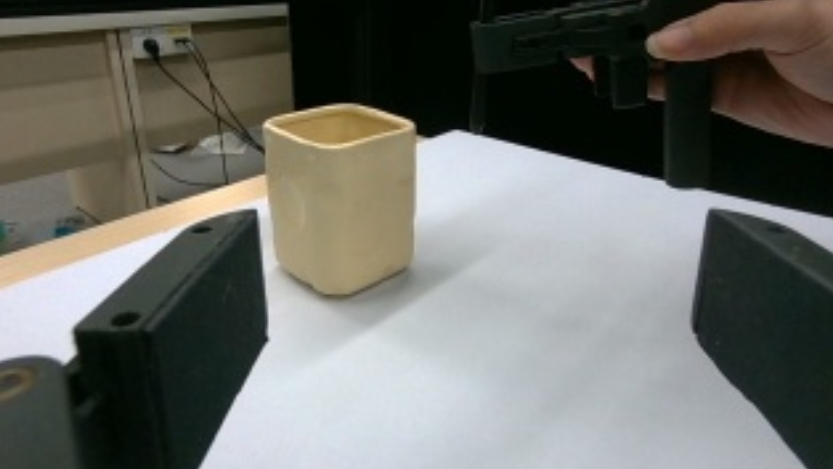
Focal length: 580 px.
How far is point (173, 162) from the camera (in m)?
2.16
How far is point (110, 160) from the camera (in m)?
1.56
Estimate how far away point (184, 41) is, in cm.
159.5
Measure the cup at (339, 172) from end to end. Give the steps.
True size ≈ 13.8 cm
Opposite edges: (339, 104), (339, 295)
Apparent size = 295 − 104 = 191 px
